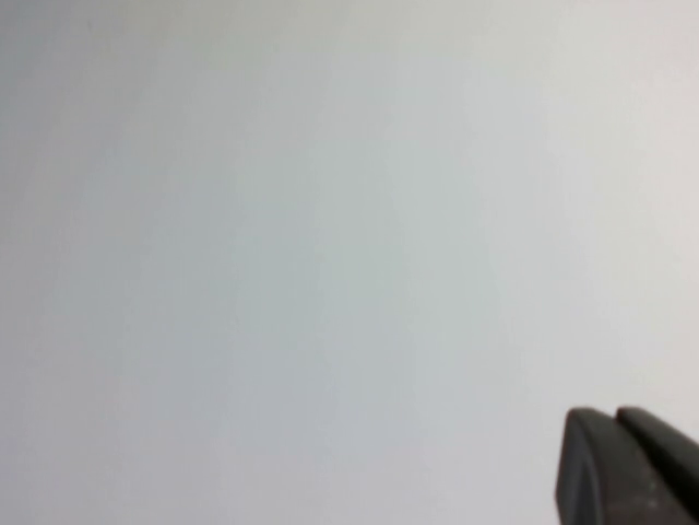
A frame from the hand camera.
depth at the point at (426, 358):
0.541 m.
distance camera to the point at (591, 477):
0.098 m.
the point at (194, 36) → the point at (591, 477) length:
0.566 m.
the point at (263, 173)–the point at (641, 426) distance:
0.491 m.
